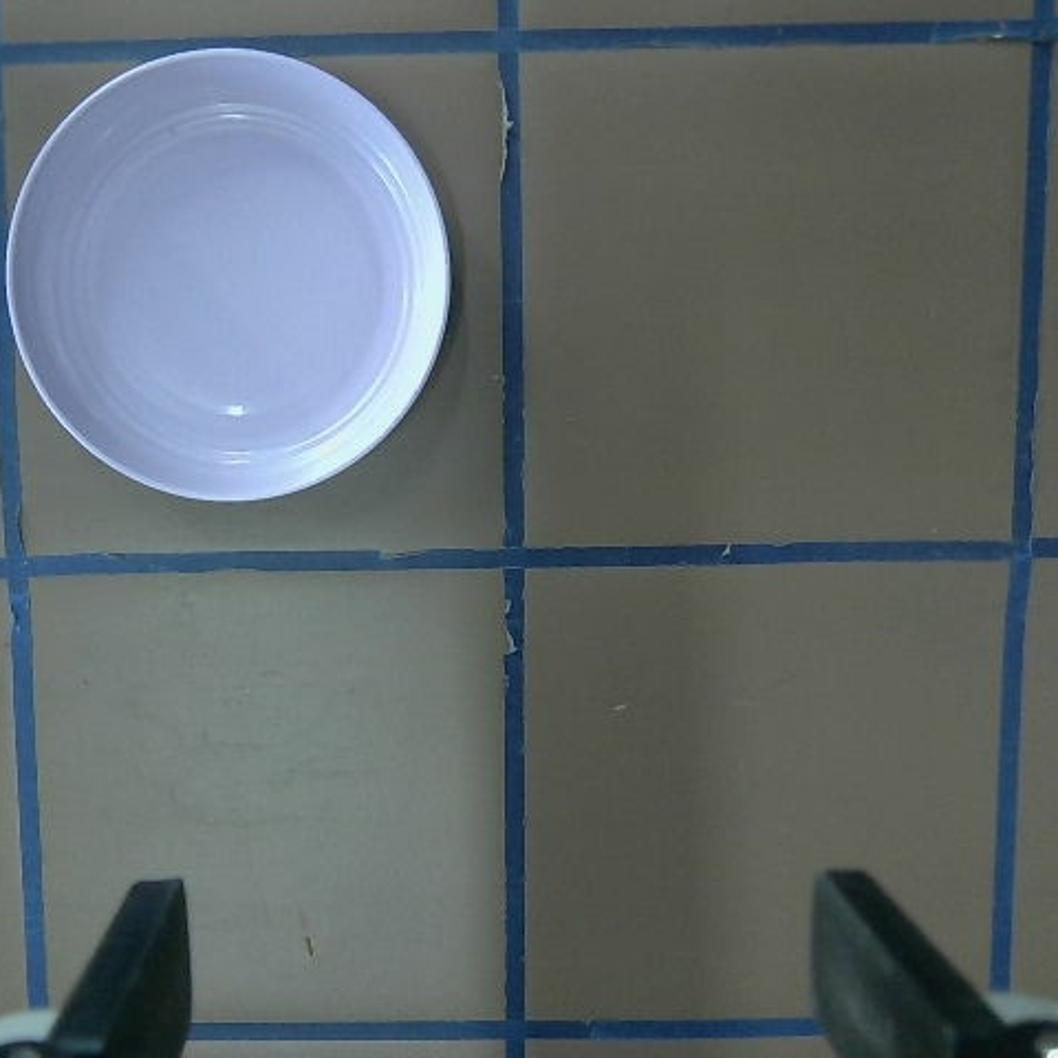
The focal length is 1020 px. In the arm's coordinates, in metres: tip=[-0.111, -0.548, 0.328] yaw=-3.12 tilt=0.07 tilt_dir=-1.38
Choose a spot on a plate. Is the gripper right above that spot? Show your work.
Plate: at (228, 274)
Where the gripper would land: (453, 619)
Offset right in the picture ≈ -0.103 m
Offset up in the picture ≈ 0.168 m
Picture right, in the arm's axes = (cos(yaw), sin(yaw)) = (cos(-3.12), sin(-3.12)) = (-1.000, -0.022)
Picture up, in the arm's axes = (-sin(yaw), cos(yaw)) = (0.022, -1.000)
Move = offset right × picture right + offset up × picture up = -0.103 × (-1.000, -0.022) + 0.168 × (0.022, -1.000) = (0.107, -0.166) m
Goal = tip + move = (-0.111, -0.548) + (0.107, -0.166) = (-0.004, -0.714) m
Length of the move = √(0.107² + (-0.166)²) = 0.197 m
Lined up (within 0.02 m)? 0.197 ≥ 0.02, so no
